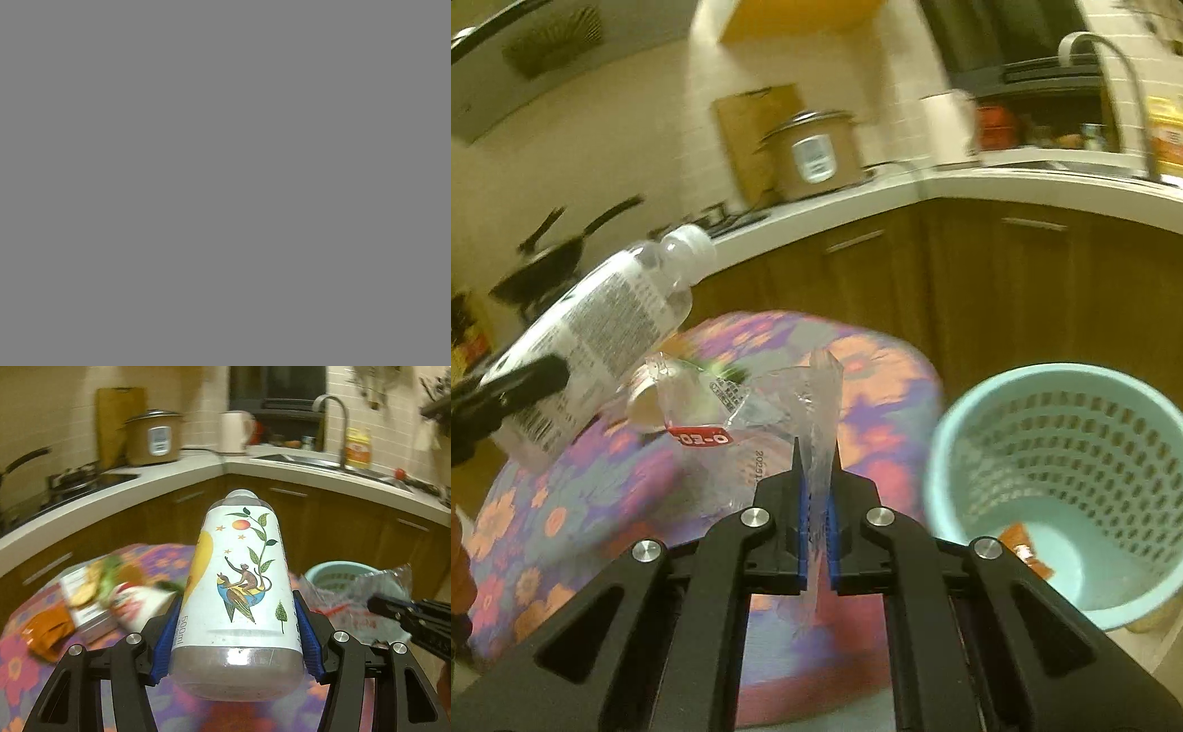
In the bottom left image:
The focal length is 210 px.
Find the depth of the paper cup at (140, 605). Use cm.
The depth of the paper cup at (140, 605) is 23.4 centimetres.
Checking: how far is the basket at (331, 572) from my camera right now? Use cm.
Along the camera's viewing axis, the basket at (331, 572) is 47.1 centimetres out.
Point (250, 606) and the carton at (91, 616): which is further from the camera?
As for point (250, 606) and the carton at (91, 616), the farther away is the carton at (91, 616).
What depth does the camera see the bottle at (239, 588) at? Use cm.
The bottle at (239, 588) appears at a camera distance of 9.3 centimetres.
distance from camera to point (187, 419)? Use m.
From where the picture was taken, point (187, 419) is about 1.178 metres away.
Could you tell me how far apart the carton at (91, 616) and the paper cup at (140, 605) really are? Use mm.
Between the carton at (91, 616) and the paper cup at (140, 605), the distance is 75 millimetres.
